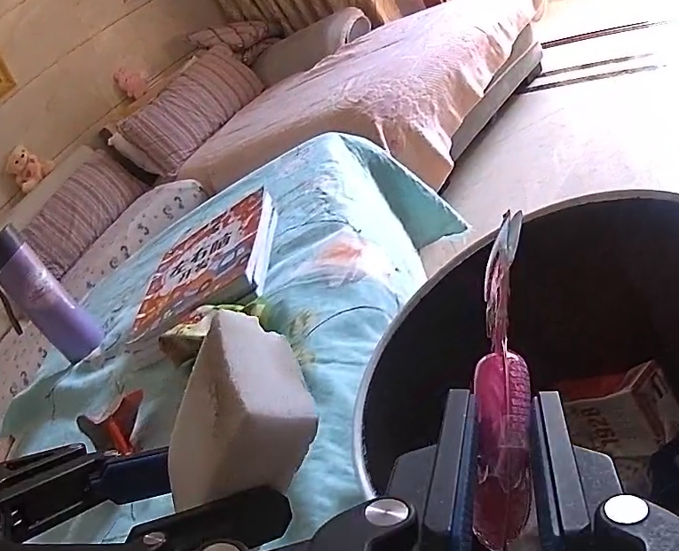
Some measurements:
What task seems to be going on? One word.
Tidying
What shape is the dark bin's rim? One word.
Round
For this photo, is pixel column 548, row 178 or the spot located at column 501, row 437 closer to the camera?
The spot located at column 501, row 437
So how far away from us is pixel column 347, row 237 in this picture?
About 475 mm
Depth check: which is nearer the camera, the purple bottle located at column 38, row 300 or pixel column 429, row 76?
The purple bottle located at column 38, row 300
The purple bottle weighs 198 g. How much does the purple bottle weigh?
The purple bottle weighs 198 g.
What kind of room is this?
It is a living room or bedroom with cushioned seating and a cloth-covered table.
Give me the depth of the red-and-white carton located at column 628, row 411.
About 260 mm
